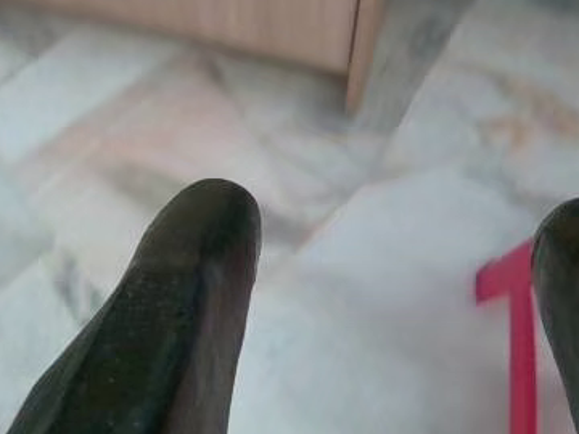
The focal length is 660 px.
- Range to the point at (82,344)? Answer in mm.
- 66 mm
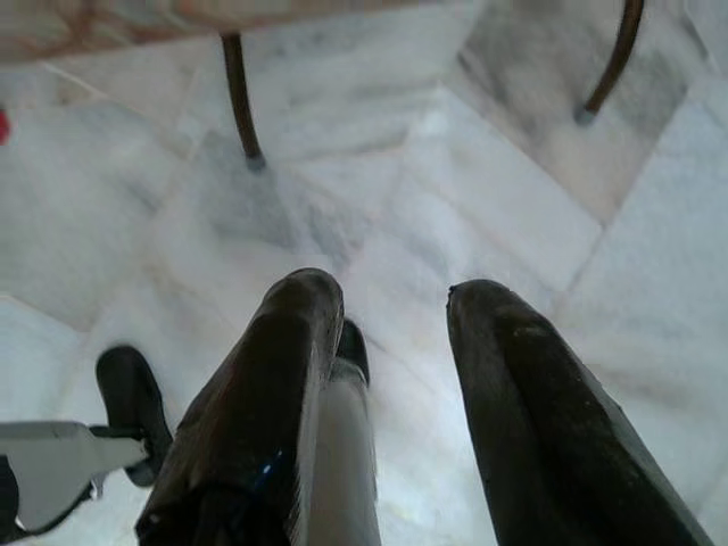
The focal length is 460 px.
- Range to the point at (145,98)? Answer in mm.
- 635 mm
